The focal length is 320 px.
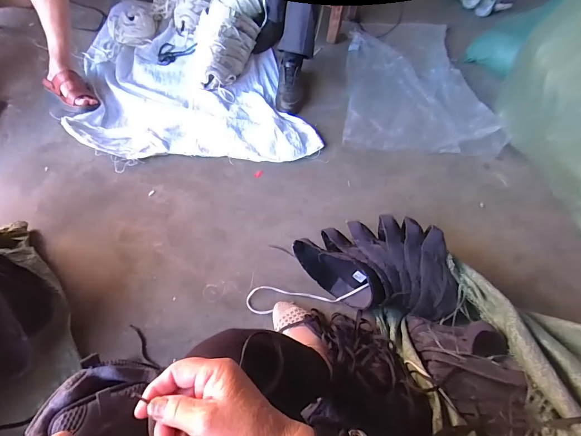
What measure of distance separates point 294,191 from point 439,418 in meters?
0.67

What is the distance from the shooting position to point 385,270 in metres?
0.72

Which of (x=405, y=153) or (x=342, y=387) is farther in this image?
(x=405, y=153)

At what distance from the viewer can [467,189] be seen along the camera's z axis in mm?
1025

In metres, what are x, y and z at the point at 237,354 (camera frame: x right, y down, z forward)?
(-0.057, 0.147, 0.348)

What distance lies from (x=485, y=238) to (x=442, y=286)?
0.40 m

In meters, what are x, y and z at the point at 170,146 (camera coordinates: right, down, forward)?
(-0.396, -0.236, 1.065)

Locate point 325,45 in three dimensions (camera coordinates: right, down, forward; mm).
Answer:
(161, -782, 1467)

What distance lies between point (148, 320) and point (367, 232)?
1.859 feet

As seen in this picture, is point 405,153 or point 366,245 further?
point 405,153

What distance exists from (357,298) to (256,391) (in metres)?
0.58

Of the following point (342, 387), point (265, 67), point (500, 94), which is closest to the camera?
point (342, 387)

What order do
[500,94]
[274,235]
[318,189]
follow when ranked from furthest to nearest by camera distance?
[500,94] > [318,189] > [274,235]

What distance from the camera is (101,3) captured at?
1548mm

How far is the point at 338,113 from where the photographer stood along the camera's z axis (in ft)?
4.02

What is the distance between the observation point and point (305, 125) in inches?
45.31

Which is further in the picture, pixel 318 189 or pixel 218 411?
pixel 318 189

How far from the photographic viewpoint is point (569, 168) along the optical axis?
91.9 centimetres

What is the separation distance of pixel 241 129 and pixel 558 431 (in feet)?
3.50

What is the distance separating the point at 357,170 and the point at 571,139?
57.9 cm

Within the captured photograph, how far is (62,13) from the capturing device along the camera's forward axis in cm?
108.2

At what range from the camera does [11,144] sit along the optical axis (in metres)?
1.06

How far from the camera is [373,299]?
0.74 m
